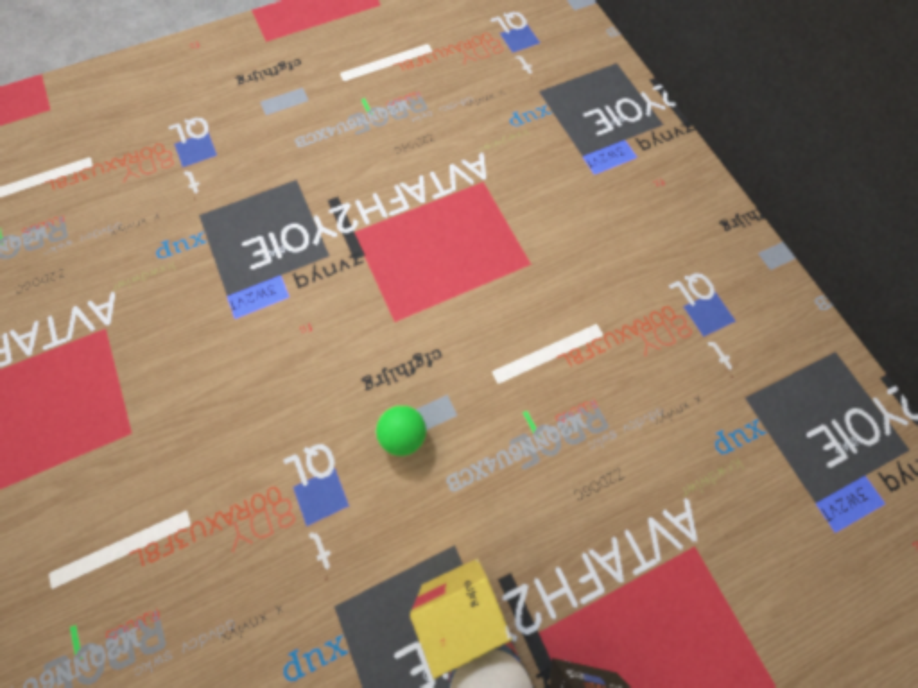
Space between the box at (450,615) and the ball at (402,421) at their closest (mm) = 91
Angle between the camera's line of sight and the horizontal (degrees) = 71
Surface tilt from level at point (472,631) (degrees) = 0
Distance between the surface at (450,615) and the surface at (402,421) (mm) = 144
